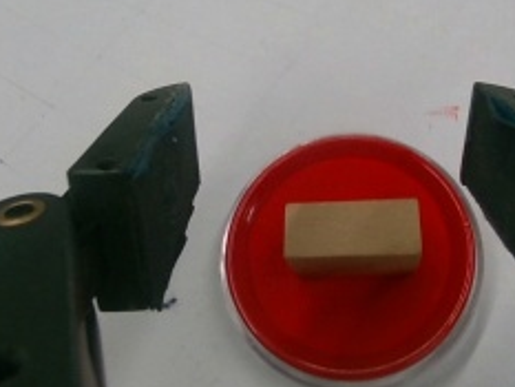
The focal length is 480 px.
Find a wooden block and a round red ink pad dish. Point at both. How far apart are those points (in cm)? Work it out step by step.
Wooden block: pixel (356, 235), depth ≈ 12.4 cm
Round red ink pad dish: pixel (348, 330), depth ≈ 13.6 cm
Gap in the image plane ≈ 2.9 cm
Depth gap = 13.6 - 12.4 = 1.2 cm
Total distance = sqrt(gap in the image plane^2 + depth gap^2) = sqrt(2.9^2 + 1.2^2) = 3.1 cm
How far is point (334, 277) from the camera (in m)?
0.142
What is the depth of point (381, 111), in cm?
18.3
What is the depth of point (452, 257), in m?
0.141
